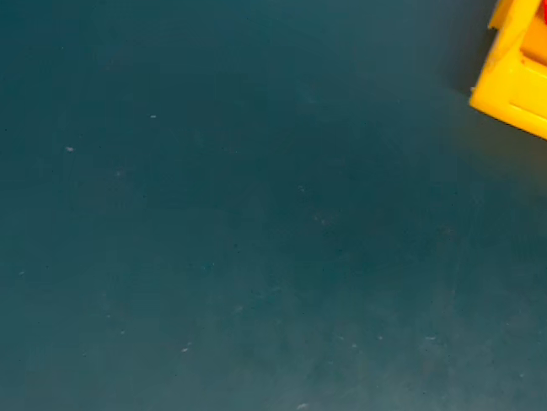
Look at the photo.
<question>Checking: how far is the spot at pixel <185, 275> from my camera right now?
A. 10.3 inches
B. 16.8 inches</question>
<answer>A.</answer>
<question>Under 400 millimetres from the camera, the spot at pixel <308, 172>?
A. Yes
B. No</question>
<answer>A.</answer>
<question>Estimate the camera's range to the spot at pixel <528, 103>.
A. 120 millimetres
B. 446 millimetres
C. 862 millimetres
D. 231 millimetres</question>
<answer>D.</answer>
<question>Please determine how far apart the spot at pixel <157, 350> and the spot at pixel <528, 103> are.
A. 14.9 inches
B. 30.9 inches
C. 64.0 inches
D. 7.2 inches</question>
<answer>D.</answer>
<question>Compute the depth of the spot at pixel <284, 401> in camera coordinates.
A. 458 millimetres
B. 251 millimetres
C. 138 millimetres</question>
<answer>B.</answer>
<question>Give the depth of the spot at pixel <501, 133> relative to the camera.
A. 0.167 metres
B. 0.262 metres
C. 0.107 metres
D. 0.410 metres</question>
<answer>B.</answer>
